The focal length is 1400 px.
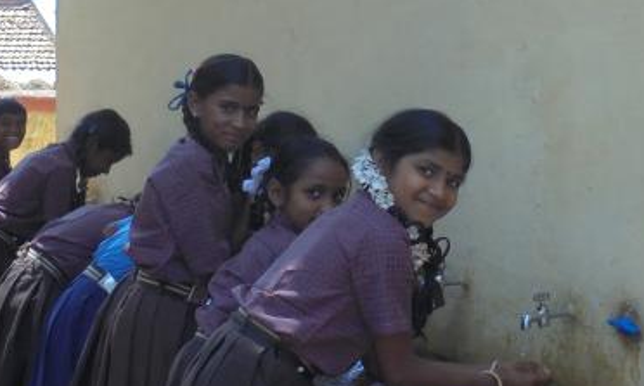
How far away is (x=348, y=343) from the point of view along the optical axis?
321 cm

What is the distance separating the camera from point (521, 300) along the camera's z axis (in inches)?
159

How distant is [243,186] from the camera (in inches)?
163

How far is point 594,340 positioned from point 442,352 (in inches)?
33.2

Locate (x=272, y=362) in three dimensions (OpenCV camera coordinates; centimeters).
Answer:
(-11, 39, 321)

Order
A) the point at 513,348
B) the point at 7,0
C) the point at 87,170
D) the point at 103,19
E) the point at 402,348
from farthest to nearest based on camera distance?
the point at 7,0 > the point at 103,19 > the point at 87,170 > the point at 513,348 > the point at 402,348

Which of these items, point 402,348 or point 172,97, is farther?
point 172,97

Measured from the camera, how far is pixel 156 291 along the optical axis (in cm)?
418

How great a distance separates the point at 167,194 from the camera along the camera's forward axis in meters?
4.01

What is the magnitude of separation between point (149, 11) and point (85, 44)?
1047mm

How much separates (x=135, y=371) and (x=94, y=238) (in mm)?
1053

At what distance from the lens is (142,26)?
6.96 metres

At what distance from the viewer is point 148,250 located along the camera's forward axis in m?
4.12

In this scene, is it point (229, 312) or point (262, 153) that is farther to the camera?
point (262, 153)

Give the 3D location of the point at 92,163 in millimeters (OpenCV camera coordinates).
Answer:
(-939, -121, 5772)

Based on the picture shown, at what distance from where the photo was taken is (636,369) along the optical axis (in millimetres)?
3559

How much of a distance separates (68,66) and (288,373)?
5183 mm

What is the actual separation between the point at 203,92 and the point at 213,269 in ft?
1.73

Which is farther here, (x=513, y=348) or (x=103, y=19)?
(x=103, y=19)

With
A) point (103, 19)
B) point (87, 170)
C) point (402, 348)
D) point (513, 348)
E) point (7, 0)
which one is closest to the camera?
point (402, 348)

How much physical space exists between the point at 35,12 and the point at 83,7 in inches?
358

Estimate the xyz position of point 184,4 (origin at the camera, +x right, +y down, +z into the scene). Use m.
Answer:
(-0.63, -0.86, 6.45)

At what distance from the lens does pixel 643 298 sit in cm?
352
